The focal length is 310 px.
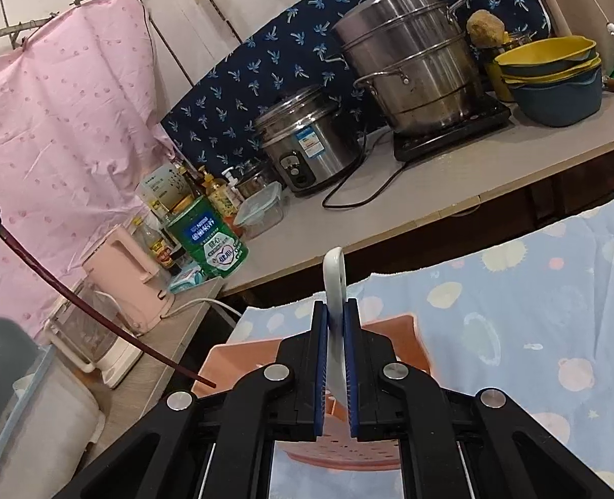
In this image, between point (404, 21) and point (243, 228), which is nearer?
point (404, 21)

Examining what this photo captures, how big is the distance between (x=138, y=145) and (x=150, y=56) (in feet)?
1.355

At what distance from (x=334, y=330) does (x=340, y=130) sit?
76.7 cm

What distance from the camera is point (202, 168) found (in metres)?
1.038

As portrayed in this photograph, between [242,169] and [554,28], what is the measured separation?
1253 mm

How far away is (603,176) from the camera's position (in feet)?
1.415

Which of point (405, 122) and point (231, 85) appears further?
point (231, 85)

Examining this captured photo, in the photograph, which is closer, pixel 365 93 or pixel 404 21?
pixel 404 21

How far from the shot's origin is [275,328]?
0.501m

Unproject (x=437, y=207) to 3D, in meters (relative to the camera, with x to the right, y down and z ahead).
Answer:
(0.214, -0.069, 0.483)

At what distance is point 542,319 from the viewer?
0.249m

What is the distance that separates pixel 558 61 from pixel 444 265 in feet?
1.366

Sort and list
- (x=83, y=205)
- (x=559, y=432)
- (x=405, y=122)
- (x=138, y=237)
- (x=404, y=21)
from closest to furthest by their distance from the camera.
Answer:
(x=559, y=432)
(x=404, y=21)
(x=405, y=122)
(x=83, y=205)
(x=138, y=237)

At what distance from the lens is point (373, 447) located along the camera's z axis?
0.199 metres

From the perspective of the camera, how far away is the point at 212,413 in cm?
6.9

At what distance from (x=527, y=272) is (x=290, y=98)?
0.689 meters

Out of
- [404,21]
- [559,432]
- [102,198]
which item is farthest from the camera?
[102,198]

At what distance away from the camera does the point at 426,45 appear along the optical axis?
19.30 inches

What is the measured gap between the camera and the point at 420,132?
0.632 meters

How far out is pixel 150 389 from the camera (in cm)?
48.5

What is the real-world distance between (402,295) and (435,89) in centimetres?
43.2

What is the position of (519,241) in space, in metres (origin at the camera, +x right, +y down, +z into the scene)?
(0.279, -0.008, 0.346)

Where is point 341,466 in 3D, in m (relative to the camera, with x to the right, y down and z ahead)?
(0.028, 0.213, 0.251)
